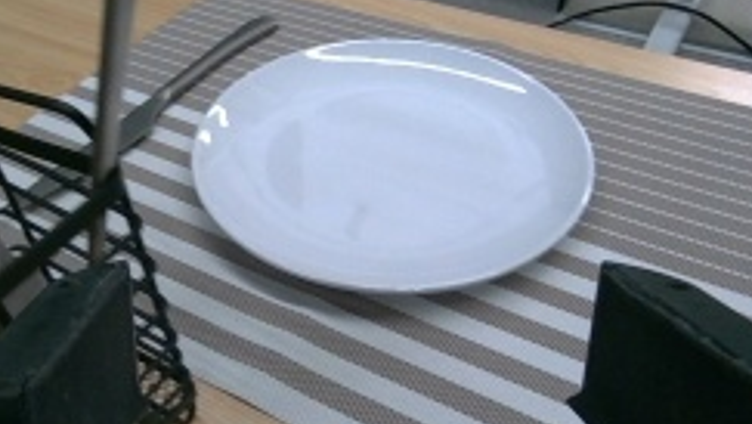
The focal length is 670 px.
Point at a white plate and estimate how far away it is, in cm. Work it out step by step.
Location: (397, 159)
Edge pixels: (193, 165), (592, 165)
Size in the image = 592 - 193 = 399 px
Physical size ≈ 19.8 cm
Distance from the camera = focal length · physical size / size in the image = 670 · 19.8 / 399 = 33.2 cm
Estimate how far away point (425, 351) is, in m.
0.279
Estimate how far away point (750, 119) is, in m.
0.373
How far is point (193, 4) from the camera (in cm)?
49.7
